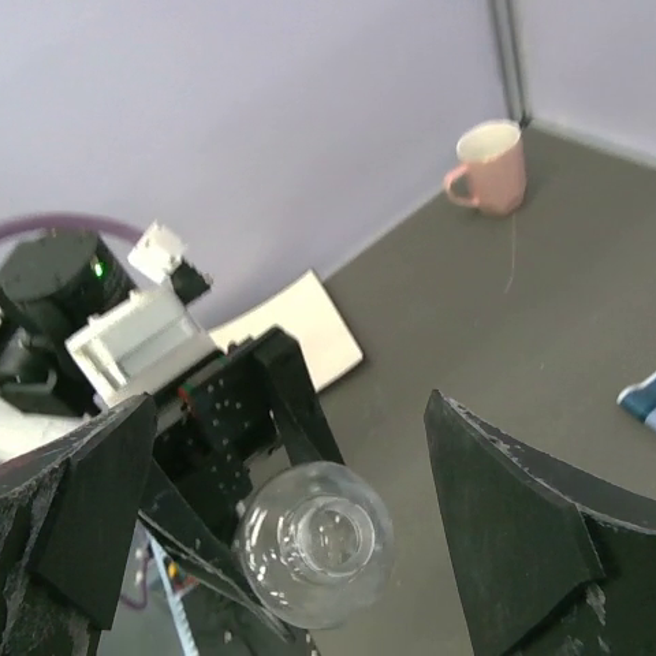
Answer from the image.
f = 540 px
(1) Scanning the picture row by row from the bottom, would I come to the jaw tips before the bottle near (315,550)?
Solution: no
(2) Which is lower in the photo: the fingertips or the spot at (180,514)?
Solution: the spot at (180,514)
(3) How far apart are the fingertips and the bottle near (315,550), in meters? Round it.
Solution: 0.09
